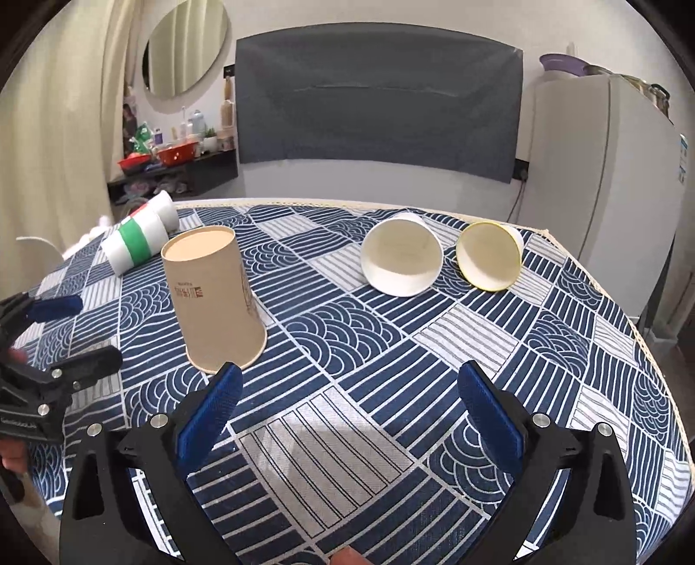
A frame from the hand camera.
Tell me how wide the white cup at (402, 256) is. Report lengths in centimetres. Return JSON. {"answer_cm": 7.5}
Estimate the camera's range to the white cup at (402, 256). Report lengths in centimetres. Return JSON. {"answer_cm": 25.3}
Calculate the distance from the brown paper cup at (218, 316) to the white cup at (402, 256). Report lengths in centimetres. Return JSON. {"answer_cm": 17.4}
